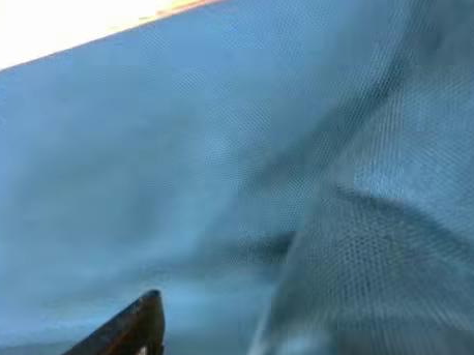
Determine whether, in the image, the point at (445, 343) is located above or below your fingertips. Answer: Below.
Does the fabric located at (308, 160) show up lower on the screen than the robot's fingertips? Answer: No.
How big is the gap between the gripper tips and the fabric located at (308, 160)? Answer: Roughly 6.1 centimeters.
